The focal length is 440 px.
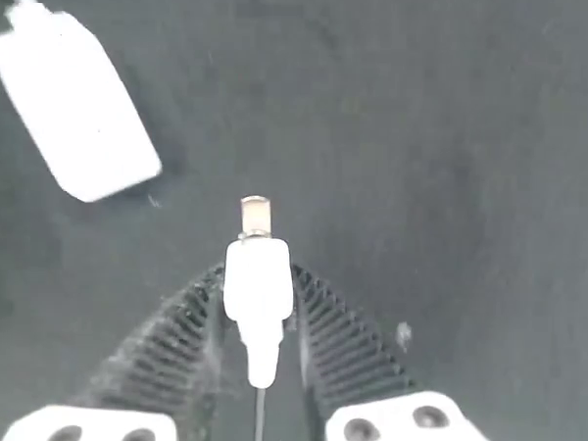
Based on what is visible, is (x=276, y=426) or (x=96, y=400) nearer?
(x=96, y=400)

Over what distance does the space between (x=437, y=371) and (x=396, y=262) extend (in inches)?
2.44

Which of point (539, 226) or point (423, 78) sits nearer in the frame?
point (423, 78)

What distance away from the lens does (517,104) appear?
204 mm

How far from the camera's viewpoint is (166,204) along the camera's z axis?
16.9 centimetres

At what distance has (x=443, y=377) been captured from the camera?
0.722 feet

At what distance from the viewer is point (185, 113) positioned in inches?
6.50

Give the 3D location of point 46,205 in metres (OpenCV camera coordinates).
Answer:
(-0.088, -0.005, 0.159)

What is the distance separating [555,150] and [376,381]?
182 mm

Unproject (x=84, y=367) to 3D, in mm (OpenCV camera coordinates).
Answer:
(-80, 57, 172)

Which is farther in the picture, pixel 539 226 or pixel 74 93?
pixel 539 226

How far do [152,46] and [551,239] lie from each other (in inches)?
8.01

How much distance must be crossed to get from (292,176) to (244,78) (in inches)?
1.66

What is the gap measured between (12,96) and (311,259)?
121mm

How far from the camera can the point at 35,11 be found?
0.139 meters

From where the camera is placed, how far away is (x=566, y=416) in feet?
0.816

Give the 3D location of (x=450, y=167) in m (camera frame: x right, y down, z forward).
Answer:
(0.070, -0.024, 0.200)

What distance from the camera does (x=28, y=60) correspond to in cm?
13.6

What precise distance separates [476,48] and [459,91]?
20 millimetres

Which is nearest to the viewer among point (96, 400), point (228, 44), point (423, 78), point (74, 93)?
point (96, 400)

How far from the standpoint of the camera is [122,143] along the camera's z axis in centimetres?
15.2

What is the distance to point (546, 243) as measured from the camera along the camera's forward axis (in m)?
0.224

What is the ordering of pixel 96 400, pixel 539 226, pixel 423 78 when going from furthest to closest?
1. pixel 539 226
2. pixel 423 78
3. pixel 96 400
